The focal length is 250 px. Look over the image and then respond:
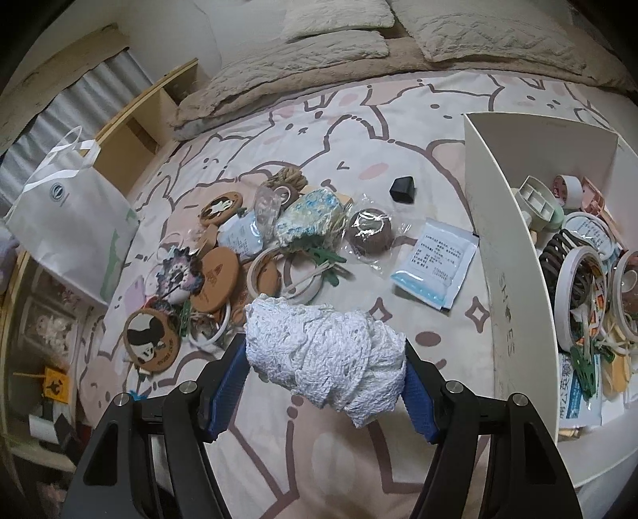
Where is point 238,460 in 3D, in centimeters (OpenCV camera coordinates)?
(-9.4, 21.0, 20.7)

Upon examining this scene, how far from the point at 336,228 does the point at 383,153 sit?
0.176m

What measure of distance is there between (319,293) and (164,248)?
39.4cm

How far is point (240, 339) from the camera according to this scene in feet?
0.344

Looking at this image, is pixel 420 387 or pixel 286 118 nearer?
pixel 420 387

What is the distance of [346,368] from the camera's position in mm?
83

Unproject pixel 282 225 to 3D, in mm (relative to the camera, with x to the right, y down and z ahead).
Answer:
(-53, -66, 324)

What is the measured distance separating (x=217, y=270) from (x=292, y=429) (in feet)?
0.733

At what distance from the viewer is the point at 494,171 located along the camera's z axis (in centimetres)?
14.4

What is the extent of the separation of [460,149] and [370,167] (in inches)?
5.95

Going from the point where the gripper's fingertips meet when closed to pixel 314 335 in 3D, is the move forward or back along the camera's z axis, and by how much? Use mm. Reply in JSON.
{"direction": "back", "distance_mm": 38}

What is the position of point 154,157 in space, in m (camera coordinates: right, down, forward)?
(-0.789, -0.552, 0.866)

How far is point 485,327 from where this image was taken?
190mm

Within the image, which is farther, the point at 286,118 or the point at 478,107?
the point at 286,118

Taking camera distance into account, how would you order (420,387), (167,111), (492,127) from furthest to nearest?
(167,111), (492,127), (420,387)

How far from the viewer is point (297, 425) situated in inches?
8.32

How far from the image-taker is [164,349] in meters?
0.308

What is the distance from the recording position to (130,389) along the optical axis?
1.019 feet

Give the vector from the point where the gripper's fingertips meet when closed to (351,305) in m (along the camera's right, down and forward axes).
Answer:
(0.031, -0.004, 0.128)

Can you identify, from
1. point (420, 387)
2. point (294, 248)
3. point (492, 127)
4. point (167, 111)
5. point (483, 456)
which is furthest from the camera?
point (167, 111)

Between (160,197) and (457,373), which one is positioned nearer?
(457,373)

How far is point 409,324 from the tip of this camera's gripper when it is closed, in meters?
0.126

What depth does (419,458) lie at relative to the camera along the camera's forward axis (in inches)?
6.15

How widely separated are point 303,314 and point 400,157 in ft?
1.089

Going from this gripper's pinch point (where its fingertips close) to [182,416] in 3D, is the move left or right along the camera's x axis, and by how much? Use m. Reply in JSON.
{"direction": "left", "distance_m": 0.045}

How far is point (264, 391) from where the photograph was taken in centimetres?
24.3

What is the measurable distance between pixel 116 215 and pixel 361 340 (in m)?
0.699
